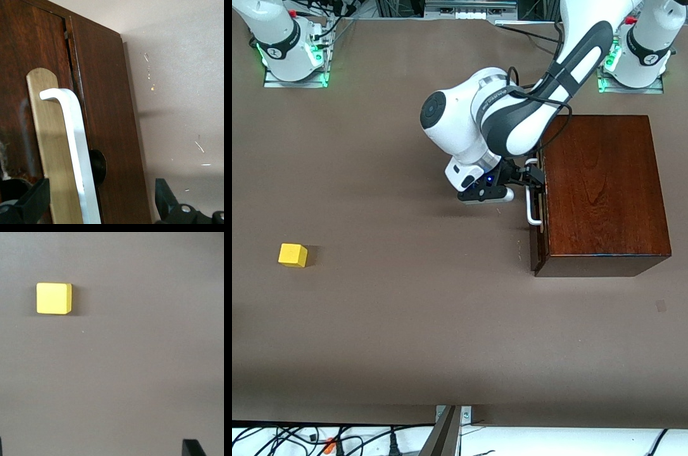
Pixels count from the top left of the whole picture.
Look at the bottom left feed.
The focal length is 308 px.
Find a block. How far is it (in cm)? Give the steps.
Pixel: (54, 298)
Edges: (54, 283), (54, 314)
Size in the image = 314 − 283 = 31 px
True size ≈ 5.1 cm
Depth = focal length × true size ÷ size in the image = 308 × 5.1 ÷ 31 = 50.7 cm
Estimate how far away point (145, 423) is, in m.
0.583
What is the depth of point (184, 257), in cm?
52.7
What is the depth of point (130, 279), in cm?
53.7
